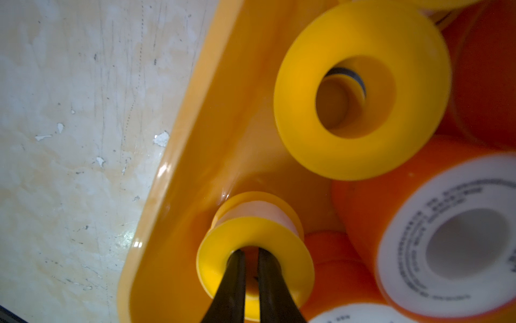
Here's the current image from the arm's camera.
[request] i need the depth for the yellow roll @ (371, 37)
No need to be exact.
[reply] 6 cm
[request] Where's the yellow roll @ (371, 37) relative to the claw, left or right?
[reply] right
